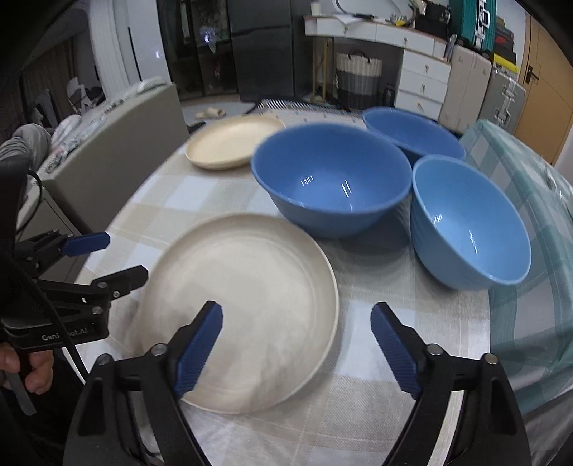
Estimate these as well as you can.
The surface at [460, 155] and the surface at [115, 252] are 58 cm apart.
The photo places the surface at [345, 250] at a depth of 27 cm.
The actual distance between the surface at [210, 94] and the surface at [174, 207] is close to 230 cm.
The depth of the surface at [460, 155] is 27 cm.
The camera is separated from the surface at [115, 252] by 26 cm.
